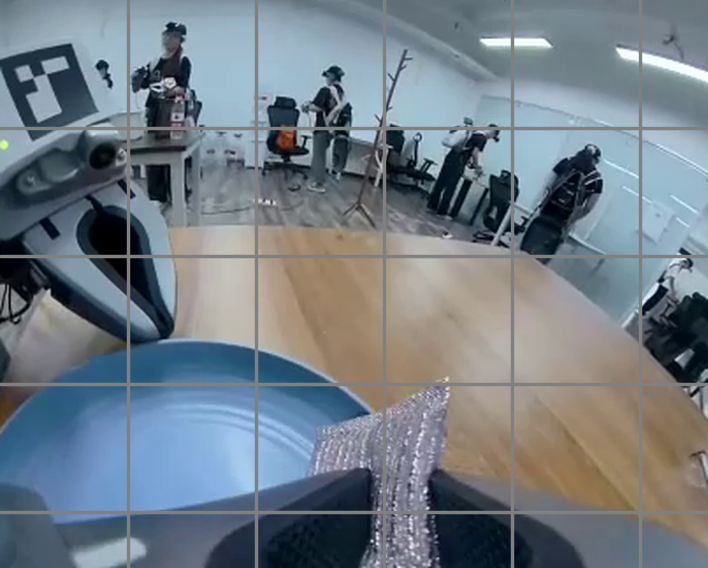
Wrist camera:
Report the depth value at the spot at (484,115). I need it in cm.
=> 408
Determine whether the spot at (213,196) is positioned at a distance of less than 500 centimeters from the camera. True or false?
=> true
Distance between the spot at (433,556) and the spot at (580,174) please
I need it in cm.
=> 252
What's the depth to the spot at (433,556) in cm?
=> 7
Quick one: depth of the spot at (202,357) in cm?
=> 16
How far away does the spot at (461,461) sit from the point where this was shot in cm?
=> 14
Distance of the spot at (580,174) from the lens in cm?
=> 162
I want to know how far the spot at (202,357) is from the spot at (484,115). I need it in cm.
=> 548
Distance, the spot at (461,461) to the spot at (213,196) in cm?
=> 316
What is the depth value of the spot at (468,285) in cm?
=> 39
